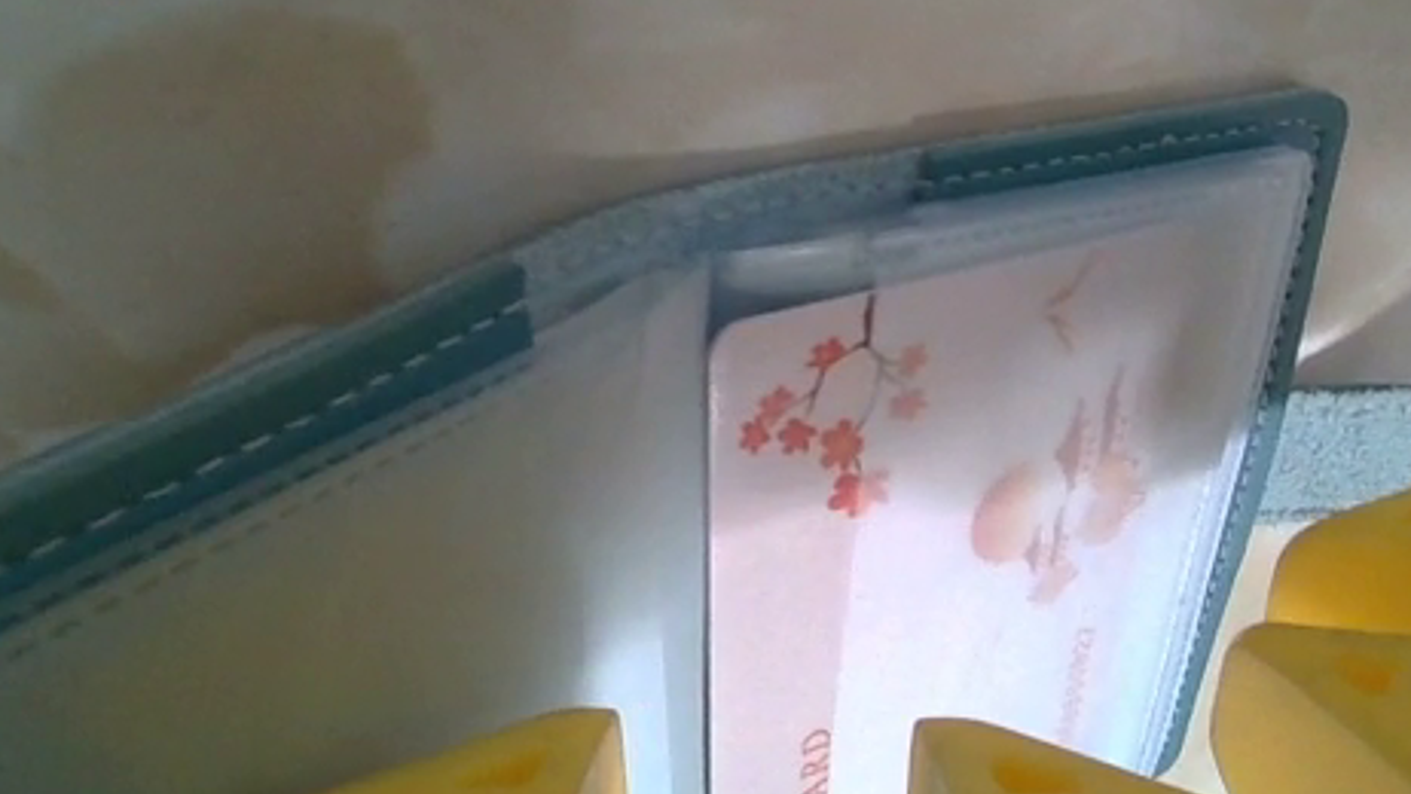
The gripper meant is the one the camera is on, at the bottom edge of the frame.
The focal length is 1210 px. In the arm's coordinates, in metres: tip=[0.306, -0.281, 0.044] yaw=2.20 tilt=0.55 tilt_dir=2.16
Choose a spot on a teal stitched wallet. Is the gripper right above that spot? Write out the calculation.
Teal stitched wallet: pixel (261, 422)
Going straight down, the gripper lands at: (662, 635)
Error right in the picture ≈ -0.029 m
Error up in the picture ≈ 0.033 m
Picture right, in the arm's axes = (cos(yaw), sin(yaw)) = (cos(2.20), sin(2.20)) = (-0.589, 0.808)
Picture up, in the arm's axes = (-sin(yaw), cos(yaw)) = (-0.808, -0.589)
Move = error right × picture right + error up × picture up = -0.029 × (-0.589, 0.808) + 0.033 × (-0.808, -0.589) = (-0.010, -0.043) m
New position = tip + move = (0.306, -0.281) + (-0.010, -0.043) = (0.296, -0.324) m
Length of the move = √((-0.010)² + (-0.043)²) = 0.044 m
Lined up (within 0.02 m)? 0.044 ≥ 0.02, so no
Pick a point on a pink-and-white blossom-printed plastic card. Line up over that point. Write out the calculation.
Pink-and-white blossom-printed plastic card: pixel (994, 508)
Going straight down, the gripper lands at: (662, 635)
Error right in the picture ≈ 0.039 m
Error up in the picture ≈ -0.001 m
Picture right, in the arm's axes = (cos(yaw), sin(yaw)) = (cos(2.20), sin(2.20)) = (-0.589, 0.808)
Picture up, in the arm's axes = (-sin(yaw), cos(yaw)) = (-0.808, -0.589)
Move = error right × picture right + error up × picture up = 0.039 × (-0.589, 0.808) + (-0.001) × (-0.808, -0.589) = (-0.022, 0.032) m
New position = tip + move = (0.306, -0.281) + (-0.022, 0.032) = (0.284, -0.249) m
Length of the move = √((-0.022)² + 0.032²) = 0.039 m
Already lined up (within 0.02 m)? 0.039 ≥ 0.02, so no
